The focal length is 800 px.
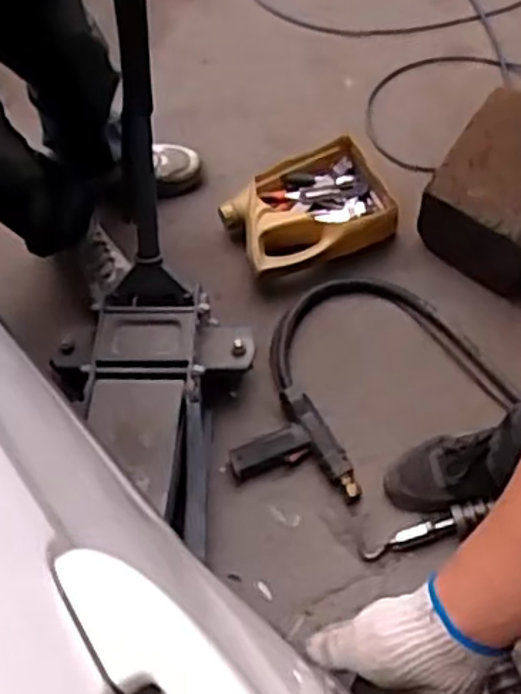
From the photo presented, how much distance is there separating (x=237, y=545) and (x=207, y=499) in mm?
82

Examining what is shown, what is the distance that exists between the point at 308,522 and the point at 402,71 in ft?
3.13

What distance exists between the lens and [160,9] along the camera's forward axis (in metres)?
1.76

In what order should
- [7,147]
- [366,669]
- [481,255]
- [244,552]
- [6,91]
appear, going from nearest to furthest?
[366,669] < [7,147] < [244,552] < [481,255] < [6,91]

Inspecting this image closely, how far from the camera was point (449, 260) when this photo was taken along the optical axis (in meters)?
1.43

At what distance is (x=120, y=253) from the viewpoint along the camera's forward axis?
57.15 inches

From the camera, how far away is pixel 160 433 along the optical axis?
3.950ft

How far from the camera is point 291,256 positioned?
1.42 m

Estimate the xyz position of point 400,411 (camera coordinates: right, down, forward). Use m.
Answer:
(0.235, 0.104, 1.366)

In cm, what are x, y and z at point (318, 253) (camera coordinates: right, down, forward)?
(10.3, -16.7, 141.9)

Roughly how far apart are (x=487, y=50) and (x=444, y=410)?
809mm

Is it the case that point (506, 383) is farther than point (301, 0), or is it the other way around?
point (301, 0)

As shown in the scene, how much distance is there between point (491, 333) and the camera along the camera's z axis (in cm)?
134.1

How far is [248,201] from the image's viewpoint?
1.46 m

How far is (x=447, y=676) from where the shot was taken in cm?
54.4

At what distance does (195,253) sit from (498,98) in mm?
622

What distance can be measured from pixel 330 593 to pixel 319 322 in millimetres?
432

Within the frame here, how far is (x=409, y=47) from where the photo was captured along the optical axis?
1676 mm

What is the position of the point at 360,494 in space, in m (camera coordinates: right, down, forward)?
(0.155, 0.219, 1.277)

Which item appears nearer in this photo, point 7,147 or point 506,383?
point 7,147

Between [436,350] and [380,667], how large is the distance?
34.73 inches

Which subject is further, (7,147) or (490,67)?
(490,67)

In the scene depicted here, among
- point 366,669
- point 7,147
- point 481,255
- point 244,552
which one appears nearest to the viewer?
point 366,669
